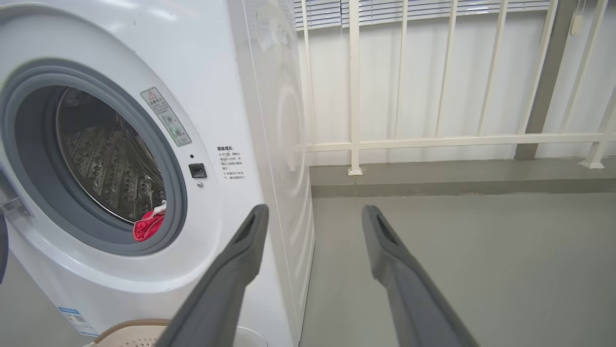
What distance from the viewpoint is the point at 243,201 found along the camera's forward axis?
348 millimetres

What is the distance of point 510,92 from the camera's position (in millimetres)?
1102

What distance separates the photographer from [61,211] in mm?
450

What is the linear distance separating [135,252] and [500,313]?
34.78 inches

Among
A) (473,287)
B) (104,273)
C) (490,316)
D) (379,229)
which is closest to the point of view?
(379,229)

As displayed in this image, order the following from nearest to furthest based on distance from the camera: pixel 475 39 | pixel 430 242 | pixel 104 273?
pixel 104 273
pixel 430 242
pixel 475 39

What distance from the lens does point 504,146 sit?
1281 millimetres

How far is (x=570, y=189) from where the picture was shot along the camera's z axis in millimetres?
1056

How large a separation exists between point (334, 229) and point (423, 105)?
785 mm

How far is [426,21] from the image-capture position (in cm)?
103.5

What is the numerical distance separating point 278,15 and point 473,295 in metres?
0.843

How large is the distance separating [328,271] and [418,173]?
0.799 metres

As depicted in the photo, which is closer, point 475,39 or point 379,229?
point 379,229

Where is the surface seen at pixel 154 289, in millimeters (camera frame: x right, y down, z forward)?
(-314, 196, 478)

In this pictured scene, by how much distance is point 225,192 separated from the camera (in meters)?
0.344

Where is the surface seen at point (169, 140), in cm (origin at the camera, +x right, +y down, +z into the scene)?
(-20.1, -7.9, 34.1)

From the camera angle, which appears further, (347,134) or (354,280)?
(347,134)

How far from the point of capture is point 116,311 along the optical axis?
0.534 metres

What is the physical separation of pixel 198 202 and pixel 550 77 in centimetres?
155.4

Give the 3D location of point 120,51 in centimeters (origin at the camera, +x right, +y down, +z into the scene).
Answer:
(-23.7, -18.1, 28.8)

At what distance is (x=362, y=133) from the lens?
4.251 feet

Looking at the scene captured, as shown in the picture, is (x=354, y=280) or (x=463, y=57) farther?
(x=463, y=57)

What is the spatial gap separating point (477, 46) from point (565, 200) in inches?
31.70
